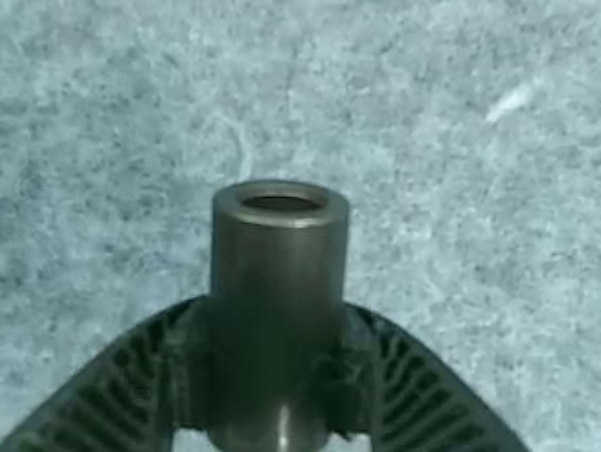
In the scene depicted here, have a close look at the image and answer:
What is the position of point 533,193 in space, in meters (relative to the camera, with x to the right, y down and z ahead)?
(0.046, -0.006, 0.163)

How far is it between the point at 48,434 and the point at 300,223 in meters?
0.037

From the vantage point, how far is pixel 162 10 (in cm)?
16.6

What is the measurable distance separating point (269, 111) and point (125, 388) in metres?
0.076

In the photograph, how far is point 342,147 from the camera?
0.540 ft

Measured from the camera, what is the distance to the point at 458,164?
0.537ft

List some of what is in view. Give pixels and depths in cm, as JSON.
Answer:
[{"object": "dark cylindrical sleeve", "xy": [282, 278], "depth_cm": 10.6}]

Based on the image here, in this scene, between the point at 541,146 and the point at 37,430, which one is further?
the point at 541,146

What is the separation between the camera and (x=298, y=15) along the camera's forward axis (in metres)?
0.164

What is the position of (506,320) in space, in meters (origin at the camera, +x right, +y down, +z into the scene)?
(0.041, 0.019, 0.164)

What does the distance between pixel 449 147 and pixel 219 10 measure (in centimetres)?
5.4

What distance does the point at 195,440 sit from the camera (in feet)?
0.548

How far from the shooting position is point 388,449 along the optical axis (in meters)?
0.096

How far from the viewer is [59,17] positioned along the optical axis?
167mm

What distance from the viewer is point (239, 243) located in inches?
4.16

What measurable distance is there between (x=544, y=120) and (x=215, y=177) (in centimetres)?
6.7

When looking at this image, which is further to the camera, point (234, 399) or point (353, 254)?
point (353, 254)
